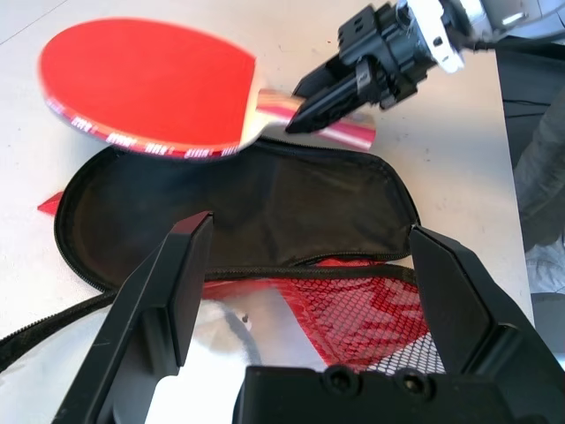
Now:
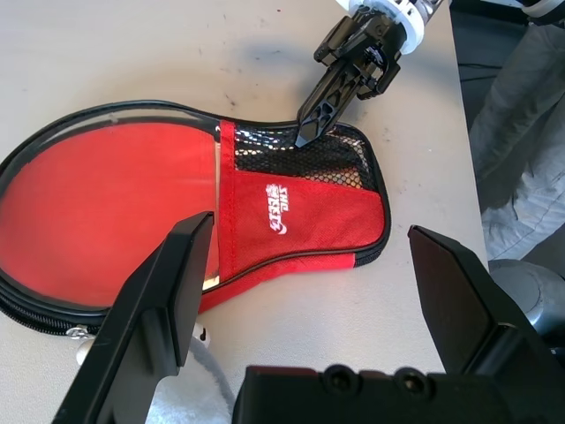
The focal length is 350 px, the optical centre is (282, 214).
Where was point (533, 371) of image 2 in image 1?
on the gripper
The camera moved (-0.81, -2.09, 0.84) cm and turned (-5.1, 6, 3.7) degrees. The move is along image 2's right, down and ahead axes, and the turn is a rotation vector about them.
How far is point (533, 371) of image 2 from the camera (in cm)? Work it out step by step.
Same point in image 1: it moves with the camera, so can't triangulate
Estimated depth ~ 7.1 cm
